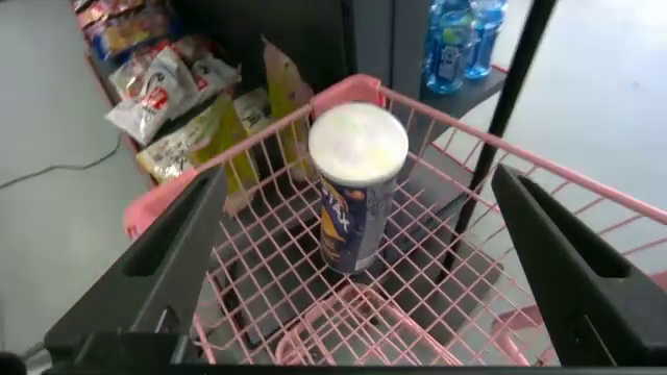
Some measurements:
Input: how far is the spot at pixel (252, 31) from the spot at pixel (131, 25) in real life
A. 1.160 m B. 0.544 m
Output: B
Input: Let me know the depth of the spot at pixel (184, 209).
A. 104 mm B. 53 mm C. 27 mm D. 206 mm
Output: A
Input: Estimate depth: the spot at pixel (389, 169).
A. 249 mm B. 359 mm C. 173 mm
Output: A
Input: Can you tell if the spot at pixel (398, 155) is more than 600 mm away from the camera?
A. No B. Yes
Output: A
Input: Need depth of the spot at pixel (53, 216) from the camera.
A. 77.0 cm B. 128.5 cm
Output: B
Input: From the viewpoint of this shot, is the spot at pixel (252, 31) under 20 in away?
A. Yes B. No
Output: B
